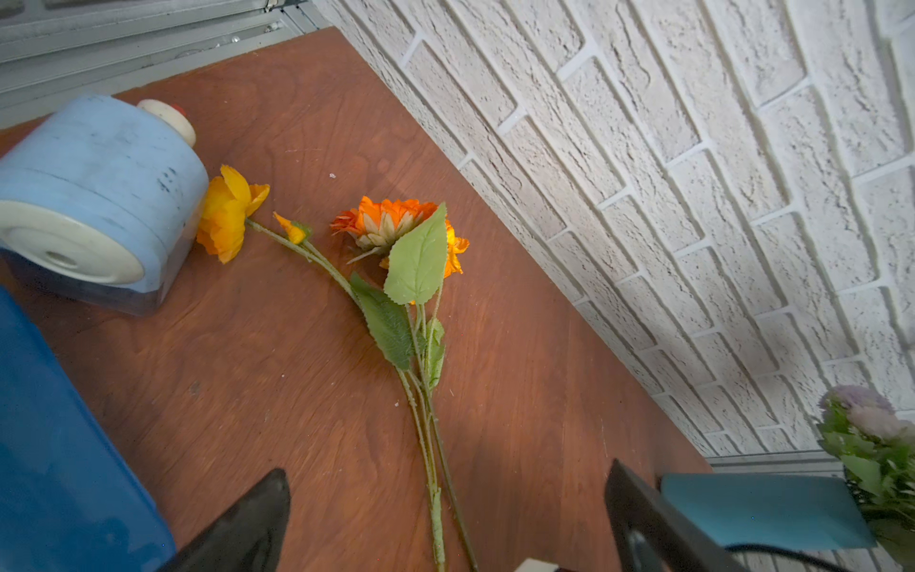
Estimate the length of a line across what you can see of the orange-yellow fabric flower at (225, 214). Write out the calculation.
True size ≈ 5.1 cm
Edges: (207, 251), (244, 177)
Size in pixels = √((244 − 207)² + (251 − 177)²) = 83 px
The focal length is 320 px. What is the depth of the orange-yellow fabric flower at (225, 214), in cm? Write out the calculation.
Depth = focal length × true size / size in pixels = 320 × 5.1 / 83 = 19.7 cm
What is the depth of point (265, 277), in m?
0.24
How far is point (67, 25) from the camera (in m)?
0.25
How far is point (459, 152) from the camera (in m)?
0.48
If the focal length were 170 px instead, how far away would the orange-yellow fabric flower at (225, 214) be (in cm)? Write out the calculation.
Depth = focal length × true size / size in pixels = 170 × 5.1 / 83 = 10.4 cm
